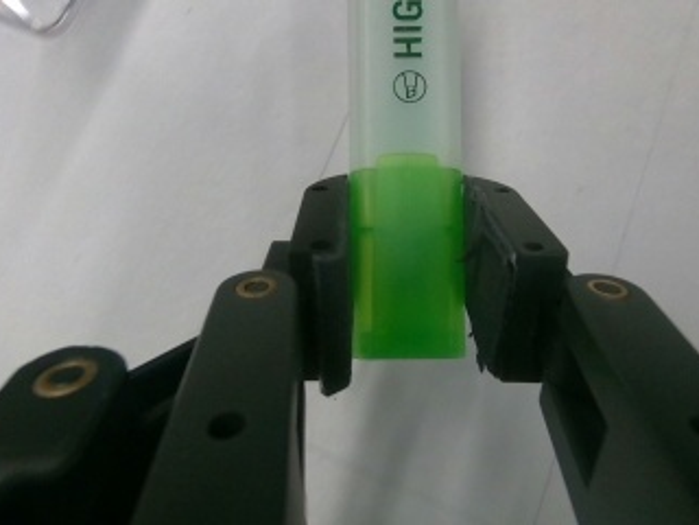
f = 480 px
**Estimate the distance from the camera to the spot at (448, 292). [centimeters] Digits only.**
9.1

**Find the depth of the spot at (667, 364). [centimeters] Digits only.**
5.9

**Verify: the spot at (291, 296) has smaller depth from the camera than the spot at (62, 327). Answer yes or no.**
yes

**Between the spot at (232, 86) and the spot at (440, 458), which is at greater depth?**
spot at (232, 86)

